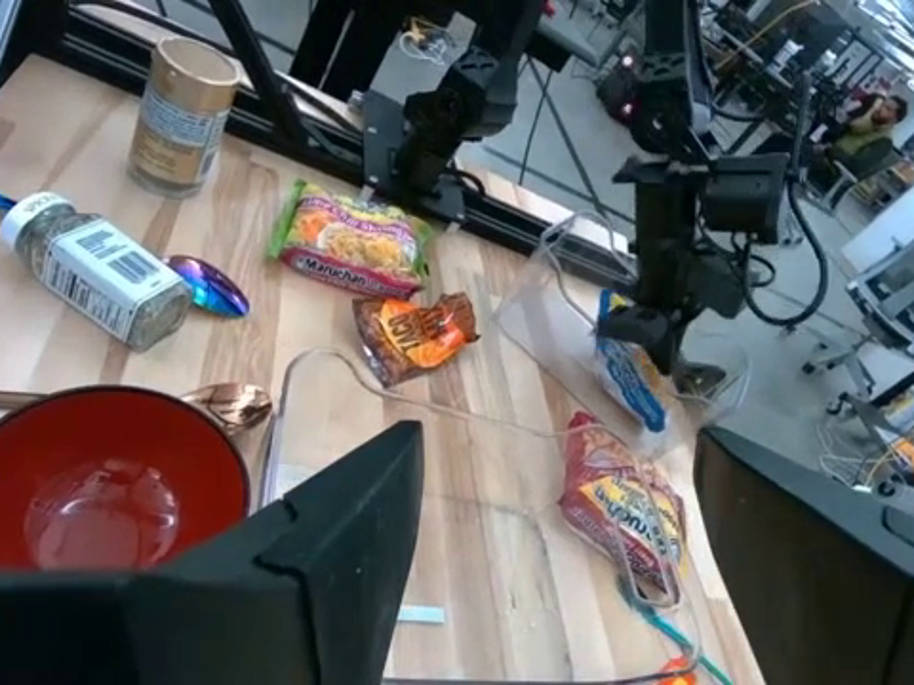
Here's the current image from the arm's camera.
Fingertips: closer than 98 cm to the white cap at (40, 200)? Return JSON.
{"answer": true}
